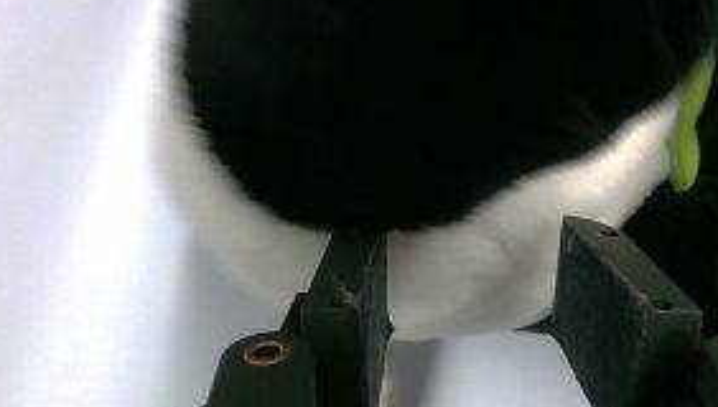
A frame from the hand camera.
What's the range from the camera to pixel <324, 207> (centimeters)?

12.3 centimeters

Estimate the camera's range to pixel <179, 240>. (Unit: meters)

0.208 meters

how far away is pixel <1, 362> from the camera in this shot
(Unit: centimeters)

19.9 centimeters

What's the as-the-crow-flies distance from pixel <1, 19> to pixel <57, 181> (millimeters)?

75 millimeters

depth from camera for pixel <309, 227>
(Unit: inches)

5.2 inches

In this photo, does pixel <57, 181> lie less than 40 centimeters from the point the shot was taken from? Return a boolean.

true

